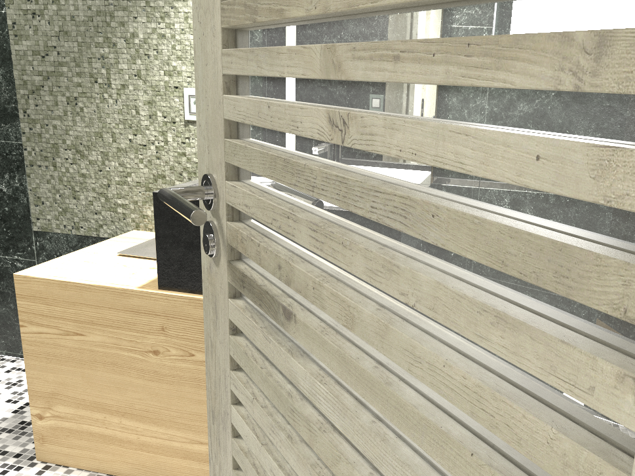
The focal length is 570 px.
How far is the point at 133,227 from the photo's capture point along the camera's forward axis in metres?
2.68

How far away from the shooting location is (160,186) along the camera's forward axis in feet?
8.47

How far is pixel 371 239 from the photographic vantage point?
0.60 m

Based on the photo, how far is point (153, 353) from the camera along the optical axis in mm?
1996

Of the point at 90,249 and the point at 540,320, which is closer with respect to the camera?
the point at 540,320

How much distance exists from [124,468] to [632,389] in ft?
7.10

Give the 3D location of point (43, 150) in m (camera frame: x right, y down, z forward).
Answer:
(-1.20, -0.39, 2.73)

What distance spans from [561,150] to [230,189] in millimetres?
633

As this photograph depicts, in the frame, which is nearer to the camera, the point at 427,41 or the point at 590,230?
the point at 590,230

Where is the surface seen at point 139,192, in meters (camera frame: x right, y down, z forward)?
(-0.76, -0.20, 2.63)

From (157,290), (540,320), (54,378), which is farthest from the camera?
(54,378)

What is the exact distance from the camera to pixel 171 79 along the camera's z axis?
96.0 inches

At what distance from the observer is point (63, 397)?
7.12ft

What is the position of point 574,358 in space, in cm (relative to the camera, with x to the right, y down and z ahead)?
(17, 8, 36)

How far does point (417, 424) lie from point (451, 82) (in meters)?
0.31

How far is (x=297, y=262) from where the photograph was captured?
741mm

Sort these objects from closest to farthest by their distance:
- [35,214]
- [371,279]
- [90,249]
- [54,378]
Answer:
[371,279] → [54,378] → [90,249] → [35,214]

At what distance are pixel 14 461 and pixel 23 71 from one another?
1589mm

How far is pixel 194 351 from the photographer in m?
1.94

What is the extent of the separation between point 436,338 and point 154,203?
150cm

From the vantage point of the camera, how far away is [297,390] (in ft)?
2.68

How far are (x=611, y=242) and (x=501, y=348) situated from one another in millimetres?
118

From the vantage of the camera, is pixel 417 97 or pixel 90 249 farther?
pixel 90 249
